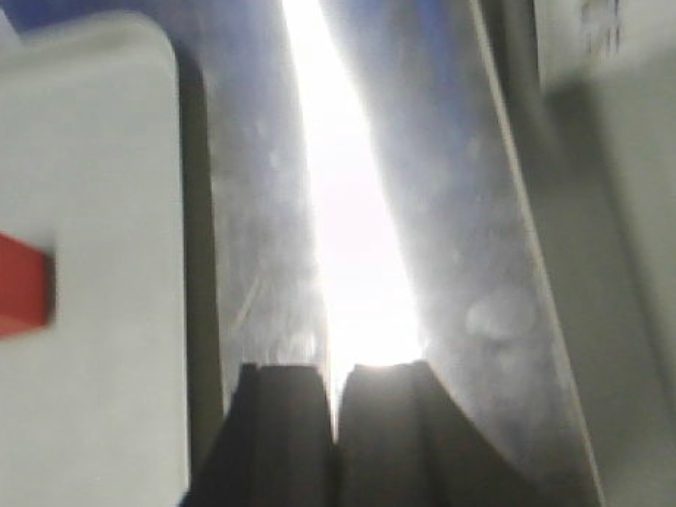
Estimate how far from the lens the surface at [519, 459] is. No need to be exact. Tell me briefly.

Around 239 mm.

Tell me the distance from the viewpoint to the surface at [3, 169]. No need to be exact. Tell me briefly.

Maybe 320 mm.

Compute the depth of the surface at [401, 316] in camera coordinates. No need to be exact. Tell me briefly.

Roughly 260 mm from the viewpoint.

Okay, the surface at [105, 168] versus the surface at [472, 296]: which one's closer to the camera? Tell me briefly.

It's the surface at [472, 296].

